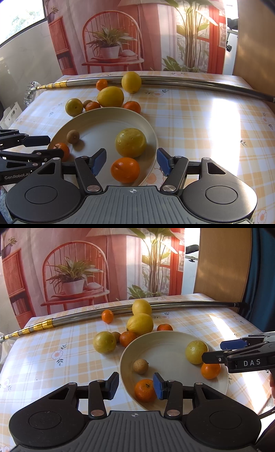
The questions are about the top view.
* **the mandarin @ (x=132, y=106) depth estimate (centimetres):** 26.1
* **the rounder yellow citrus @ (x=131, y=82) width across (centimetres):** 5.6
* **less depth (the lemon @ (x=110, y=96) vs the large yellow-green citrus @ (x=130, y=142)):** large yellow-green citrus
